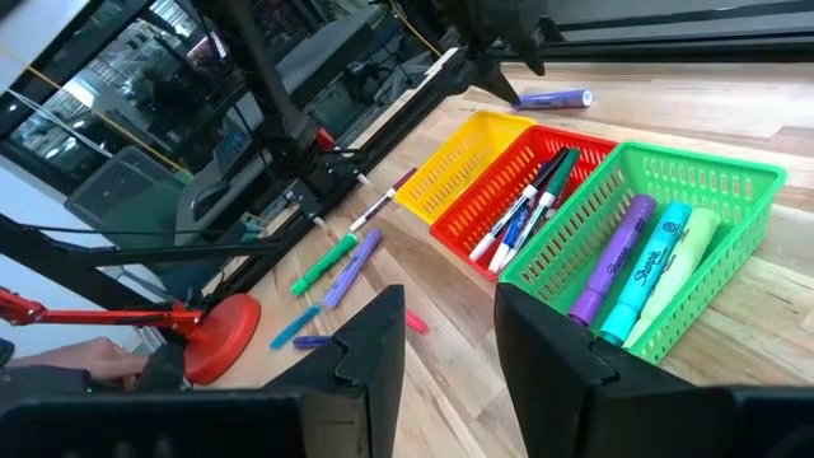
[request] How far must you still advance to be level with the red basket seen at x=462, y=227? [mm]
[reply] 294 mm.
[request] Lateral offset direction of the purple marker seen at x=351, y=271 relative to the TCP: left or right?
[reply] Left.
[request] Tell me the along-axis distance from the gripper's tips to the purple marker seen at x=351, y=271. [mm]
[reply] 387 mm.
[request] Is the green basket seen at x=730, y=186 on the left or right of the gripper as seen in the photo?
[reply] Right.
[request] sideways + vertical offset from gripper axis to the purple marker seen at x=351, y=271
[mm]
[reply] 93 mm to the left and 186 mm down.
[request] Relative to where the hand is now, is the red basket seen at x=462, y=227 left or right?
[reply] Right.
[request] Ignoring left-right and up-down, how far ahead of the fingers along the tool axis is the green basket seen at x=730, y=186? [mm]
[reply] 163 mm.
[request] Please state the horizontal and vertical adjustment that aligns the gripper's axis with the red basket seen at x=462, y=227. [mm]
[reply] 38 mm to the right and 89 mm down.
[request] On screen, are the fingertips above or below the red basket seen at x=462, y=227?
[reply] Below.
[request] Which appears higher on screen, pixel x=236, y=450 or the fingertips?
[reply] The fingertips.
